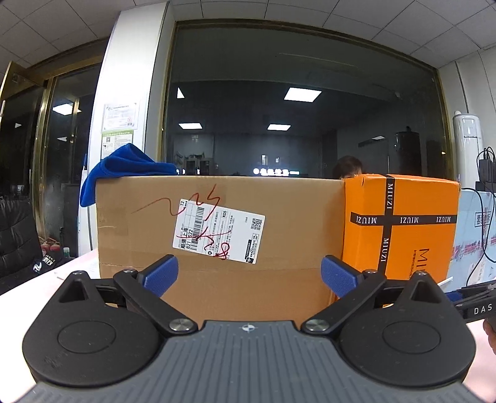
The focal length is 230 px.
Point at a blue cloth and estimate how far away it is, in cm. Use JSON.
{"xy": [128, 160], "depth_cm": 33.3}
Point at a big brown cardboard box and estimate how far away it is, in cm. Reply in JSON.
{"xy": [136, 209], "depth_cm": 32.8}
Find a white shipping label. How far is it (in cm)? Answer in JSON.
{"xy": [223, 232], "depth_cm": 34.1}
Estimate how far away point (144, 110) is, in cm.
145.9
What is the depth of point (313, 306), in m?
0.363
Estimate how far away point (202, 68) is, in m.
2.821
